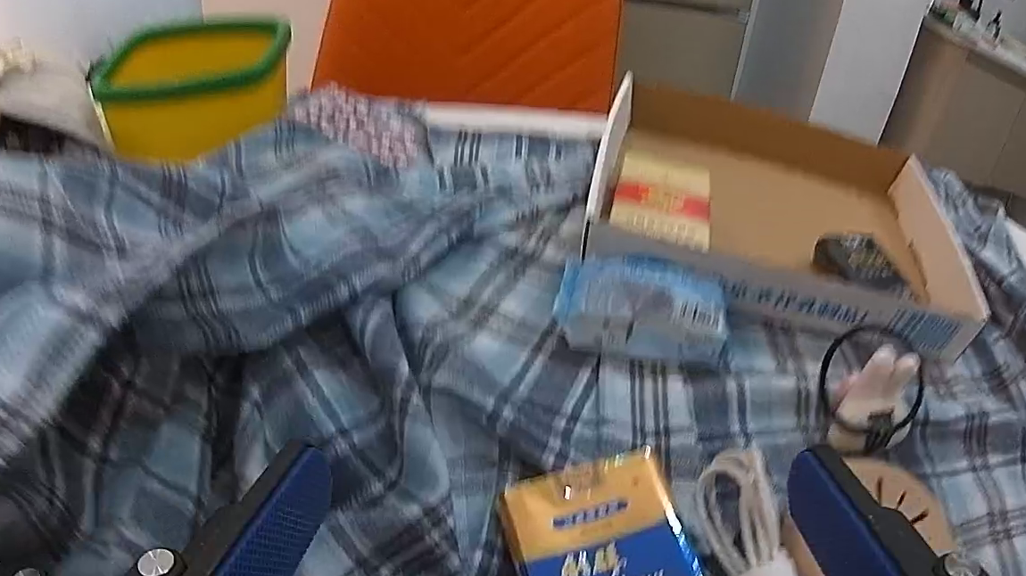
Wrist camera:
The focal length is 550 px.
Input: If a ripple spread out evenly in all directions from the camera, which object would it pass first, the gold-and-blue cigarette pack or the pale blue tissue packet at (x=634, y=307)?
Output: the gold-and-blue cigarette pack
Input: If someone said the gold-and-blue cigarette pack is farther from the camera than the pale blue tissue packet at (x=634, y=307), would they be right or wrong?
Output: wrong
